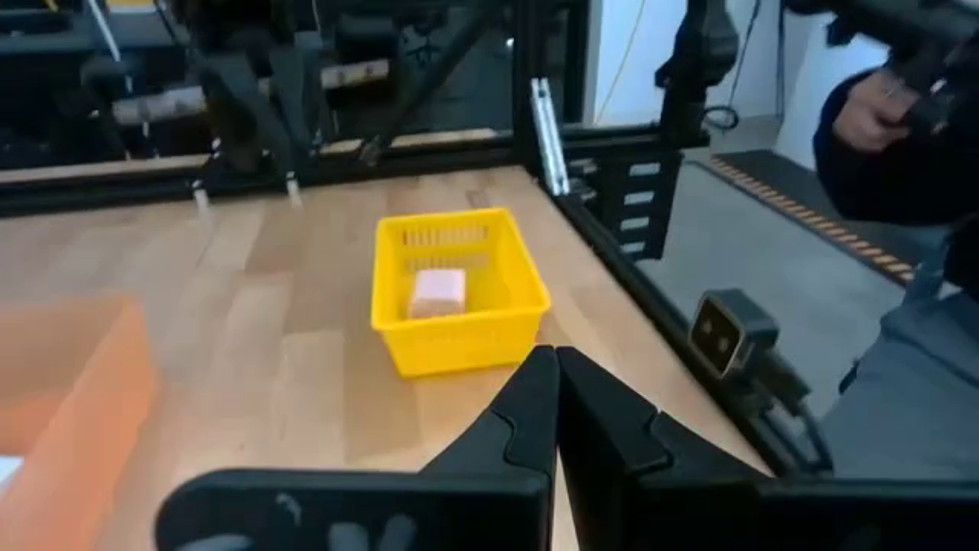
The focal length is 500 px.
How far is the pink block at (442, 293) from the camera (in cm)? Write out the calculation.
Actual size ≈ 4.1 cm
Edges: (412, 293), (465, 293)
Size in the image = 465 - 412 = 53 px
Depth = focal length * actual size / size in the image = 500 * 4.1 / 53 = 38.7 cm
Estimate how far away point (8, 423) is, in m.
0.311
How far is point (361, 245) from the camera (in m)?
0.504
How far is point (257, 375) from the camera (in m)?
0.348
